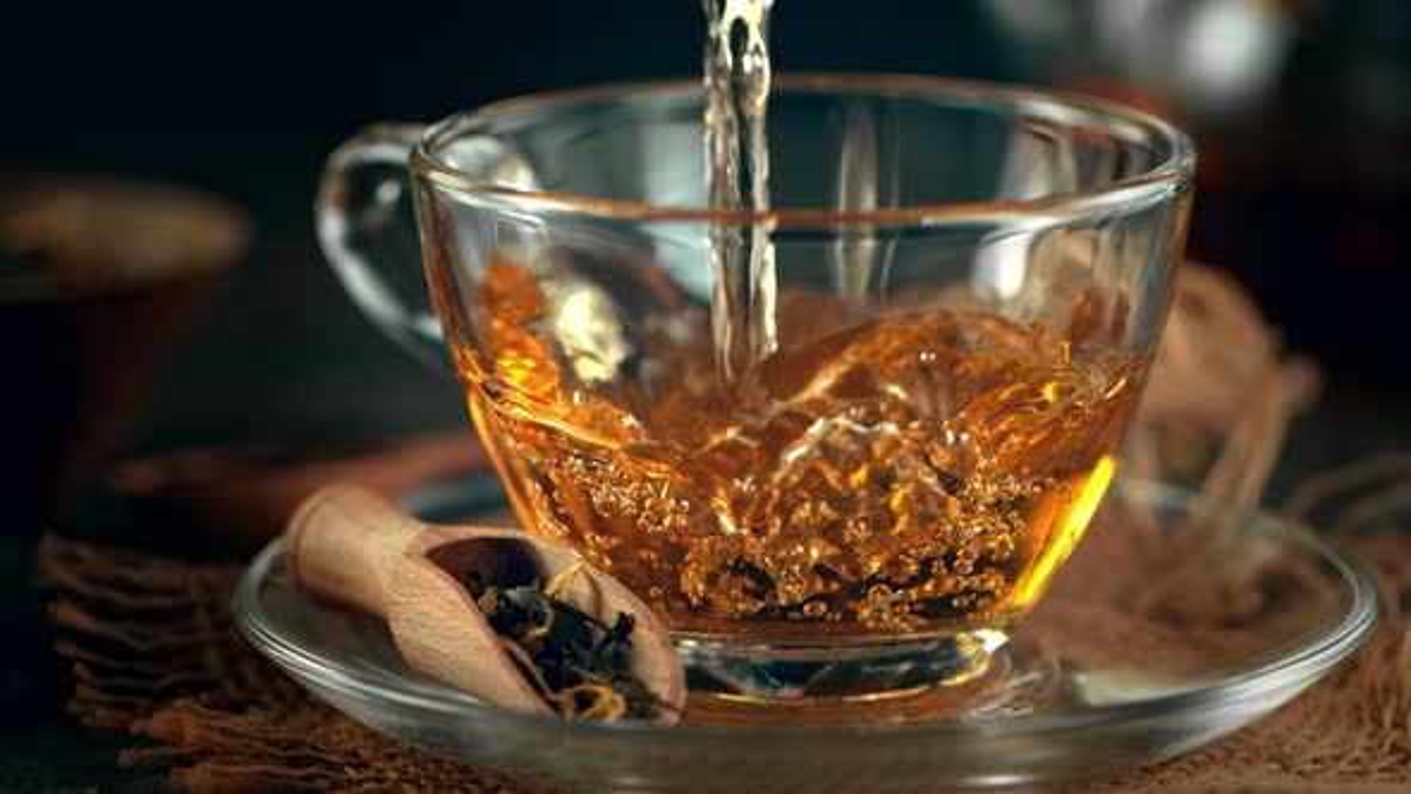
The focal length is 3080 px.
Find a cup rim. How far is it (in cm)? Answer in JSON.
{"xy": [900, 216], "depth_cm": 34.7}
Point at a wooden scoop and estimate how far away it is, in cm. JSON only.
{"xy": [438, 601], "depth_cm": 36.2}
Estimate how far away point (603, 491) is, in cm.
37.6
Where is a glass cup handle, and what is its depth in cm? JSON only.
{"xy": [379, 235], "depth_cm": 44.0}
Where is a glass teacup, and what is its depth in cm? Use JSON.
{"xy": [792, 371], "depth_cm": 38.3}
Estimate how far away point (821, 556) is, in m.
0.366
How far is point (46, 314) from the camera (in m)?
0.470
